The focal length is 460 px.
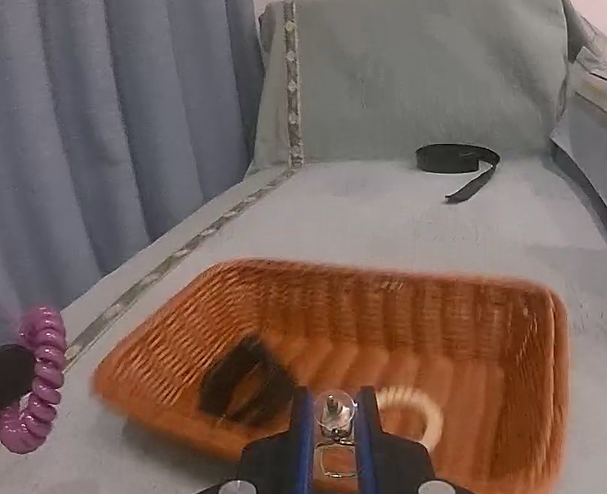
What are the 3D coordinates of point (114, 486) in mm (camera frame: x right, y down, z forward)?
(-133, 159, 268)

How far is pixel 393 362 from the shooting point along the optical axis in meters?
0.335

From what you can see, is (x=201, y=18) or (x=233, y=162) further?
(x=233, y=162)

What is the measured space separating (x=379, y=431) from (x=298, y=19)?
120.5 centimetres

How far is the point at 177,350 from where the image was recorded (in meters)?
0.347

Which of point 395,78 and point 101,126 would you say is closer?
point 101,126

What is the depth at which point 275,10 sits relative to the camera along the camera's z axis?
44.86 inches

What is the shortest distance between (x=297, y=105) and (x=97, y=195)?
0.574m

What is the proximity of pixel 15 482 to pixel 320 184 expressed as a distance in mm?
763

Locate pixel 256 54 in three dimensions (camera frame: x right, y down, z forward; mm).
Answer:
(-143, -573, 1294)

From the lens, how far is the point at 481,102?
991 mm

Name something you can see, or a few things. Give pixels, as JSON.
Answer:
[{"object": "bracelet", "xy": [51, 358]}, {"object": "small silver clasp charm", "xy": [333, 409]}]

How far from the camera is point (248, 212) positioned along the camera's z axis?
81.4cm

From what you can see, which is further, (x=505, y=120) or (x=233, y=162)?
(x=233, y=162)

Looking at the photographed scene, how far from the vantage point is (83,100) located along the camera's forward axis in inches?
28.11

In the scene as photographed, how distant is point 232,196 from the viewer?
946mm

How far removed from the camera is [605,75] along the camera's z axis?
74.7cm

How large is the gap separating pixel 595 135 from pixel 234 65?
36.21 inches
